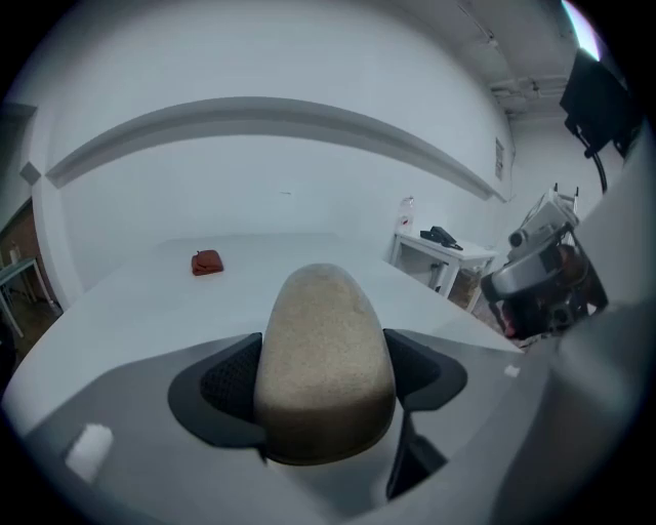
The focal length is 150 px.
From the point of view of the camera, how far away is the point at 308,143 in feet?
2.490

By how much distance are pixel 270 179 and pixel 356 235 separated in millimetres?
660

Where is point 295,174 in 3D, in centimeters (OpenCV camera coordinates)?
(-18.6, -50.0, 81.1)

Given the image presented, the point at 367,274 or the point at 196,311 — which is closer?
the point at 196,311

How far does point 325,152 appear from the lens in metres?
0.808

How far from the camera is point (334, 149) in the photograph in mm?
815

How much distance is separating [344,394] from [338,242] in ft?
2.369

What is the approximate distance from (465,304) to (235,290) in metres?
2.064

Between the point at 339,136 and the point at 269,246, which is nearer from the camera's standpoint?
the point at 269,246

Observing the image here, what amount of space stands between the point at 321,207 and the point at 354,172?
315mm

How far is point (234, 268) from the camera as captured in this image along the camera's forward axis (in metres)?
0.424

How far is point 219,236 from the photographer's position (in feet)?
2.527

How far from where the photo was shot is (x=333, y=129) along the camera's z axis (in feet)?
2.508

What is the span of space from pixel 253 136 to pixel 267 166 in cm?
18.8

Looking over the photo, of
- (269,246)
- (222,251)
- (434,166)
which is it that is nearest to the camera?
(222,251)

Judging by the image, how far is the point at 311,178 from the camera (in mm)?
846

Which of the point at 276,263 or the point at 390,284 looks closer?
the point at 390,284

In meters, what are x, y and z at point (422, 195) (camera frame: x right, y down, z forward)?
(0.803, -0.564, 1.135)

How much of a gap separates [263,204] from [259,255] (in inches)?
17.05

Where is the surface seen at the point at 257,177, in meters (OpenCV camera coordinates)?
(-0.388, -0.463, 0.750)

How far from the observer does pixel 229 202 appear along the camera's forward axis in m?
0.744

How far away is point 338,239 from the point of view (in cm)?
83.3

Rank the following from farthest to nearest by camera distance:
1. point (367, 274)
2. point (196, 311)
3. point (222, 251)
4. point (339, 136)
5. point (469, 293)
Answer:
point (469, 293)
point (339, 136)
point (222, 251)
point (367, 274)
point (196, 311)
